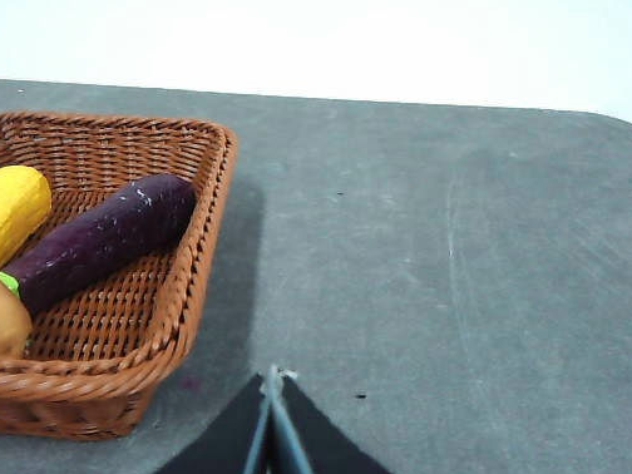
### What's the dark purple eggplant's width in inches? Answer in a sentence.
It's about 1.5 inches across.

### Of the dark purple eggplant and the basket, which is a longer way from the camera? Tell me briefly.
The dark purple eggplant, I'd say.

### What is the distance between the dark purple eggplant at (x=143, y=218) and the basket at (x=109, y=341), measured point to point in inches? Tell me briefly.
roughly 3.3 inches

